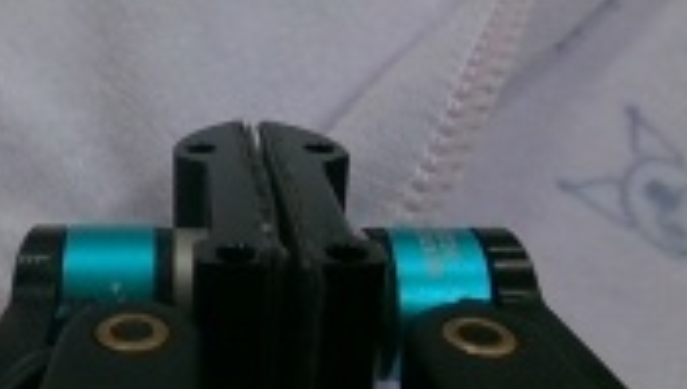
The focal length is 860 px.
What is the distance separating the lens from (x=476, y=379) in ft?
0.23

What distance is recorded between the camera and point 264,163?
100 mm

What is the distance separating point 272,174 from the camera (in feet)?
0.32

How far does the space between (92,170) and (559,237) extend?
79 mm

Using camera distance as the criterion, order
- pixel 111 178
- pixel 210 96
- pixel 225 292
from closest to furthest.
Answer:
pixel 225 292 → pixel 111 178 → pixel 210 96

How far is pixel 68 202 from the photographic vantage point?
0.10 meters

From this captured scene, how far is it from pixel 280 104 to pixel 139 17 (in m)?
0.03

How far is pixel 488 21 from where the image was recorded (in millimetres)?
165

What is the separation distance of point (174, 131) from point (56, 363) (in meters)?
0.06

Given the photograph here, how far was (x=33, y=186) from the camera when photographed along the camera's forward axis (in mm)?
100

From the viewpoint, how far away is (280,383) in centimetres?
8.5

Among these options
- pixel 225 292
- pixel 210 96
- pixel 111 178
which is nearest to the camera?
pixel 225 292

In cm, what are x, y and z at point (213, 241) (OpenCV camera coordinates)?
(-1.2, 0.4, 8.1)

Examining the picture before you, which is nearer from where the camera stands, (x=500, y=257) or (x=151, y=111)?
(x=500, y=257)

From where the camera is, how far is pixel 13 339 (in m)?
0.07

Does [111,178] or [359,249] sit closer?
[359,249]

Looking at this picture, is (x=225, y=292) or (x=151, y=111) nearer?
(x=225, y=292)

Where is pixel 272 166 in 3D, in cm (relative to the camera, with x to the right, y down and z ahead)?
(-0.8, -0.3, 9.7)

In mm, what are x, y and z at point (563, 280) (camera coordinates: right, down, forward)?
(33, 13, 144)

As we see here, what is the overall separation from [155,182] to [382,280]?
0.137 ft

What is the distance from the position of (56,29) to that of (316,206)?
6.1cm

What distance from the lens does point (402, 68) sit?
148 millimetres
